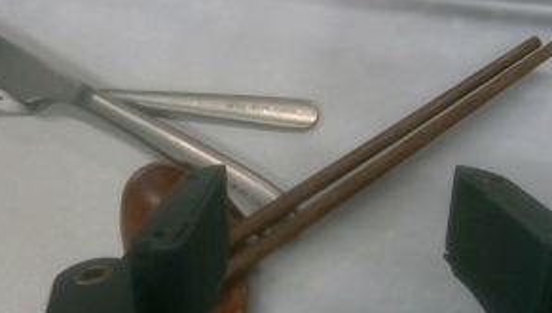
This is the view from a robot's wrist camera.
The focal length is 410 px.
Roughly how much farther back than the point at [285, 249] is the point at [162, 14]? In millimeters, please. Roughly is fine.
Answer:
59
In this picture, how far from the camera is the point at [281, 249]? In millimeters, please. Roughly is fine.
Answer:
150
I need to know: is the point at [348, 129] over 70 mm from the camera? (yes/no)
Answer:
yes
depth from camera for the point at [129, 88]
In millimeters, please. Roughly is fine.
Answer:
196
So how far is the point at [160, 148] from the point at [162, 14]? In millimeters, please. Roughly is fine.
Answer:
77
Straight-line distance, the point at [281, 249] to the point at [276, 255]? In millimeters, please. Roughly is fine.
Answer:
3
